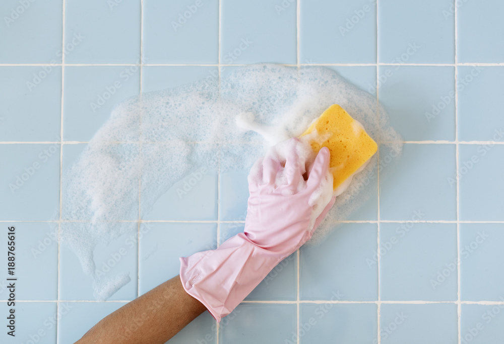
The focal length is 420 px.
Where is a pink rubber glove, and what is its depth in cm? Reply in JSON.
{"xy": [263, 227], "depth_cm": 54.1}
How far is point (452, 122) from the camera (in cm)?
57.6
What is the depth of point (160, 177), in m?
0.58
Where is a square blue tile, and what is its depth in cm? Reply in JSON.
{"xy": [340, 264], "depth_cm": 57.0}
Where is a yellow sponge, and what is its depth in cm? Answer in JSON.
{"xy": [341, 142], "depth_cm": 55.1}
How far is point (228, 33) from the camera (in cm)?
57.8
